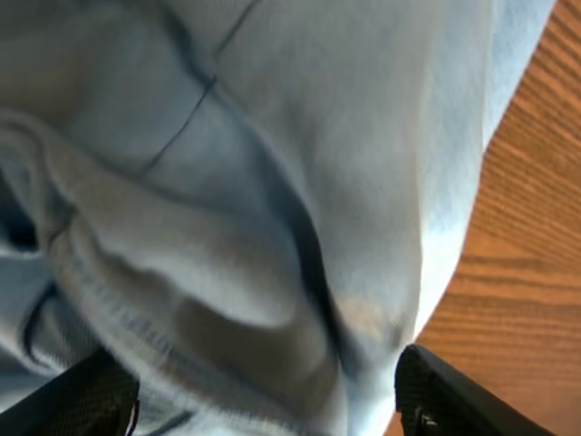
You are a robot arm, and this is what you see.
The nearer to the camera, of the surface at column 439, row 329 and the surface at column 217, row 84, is the surface at column 217, row 84.
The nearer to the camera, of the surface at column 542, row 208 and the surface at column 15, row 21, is the surface at column 15, row 21.
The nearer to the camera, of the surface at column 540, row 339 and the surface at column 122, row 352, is the surface at column 122, row 352.
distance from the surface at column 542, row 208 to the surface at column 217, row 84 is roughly 0.141 metres
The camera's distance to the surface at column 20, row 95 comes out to 0.088 metres.
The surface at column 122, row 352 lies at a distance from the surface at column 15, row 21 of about 0.077 metres.
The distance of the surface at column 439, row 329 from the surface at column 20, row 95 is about 0.192 metres.
